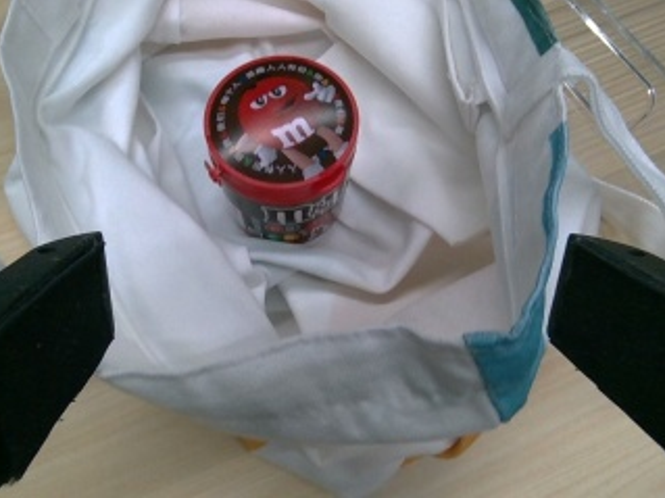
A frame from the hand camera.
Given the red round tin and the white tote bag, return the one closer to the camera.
The white tote bag.
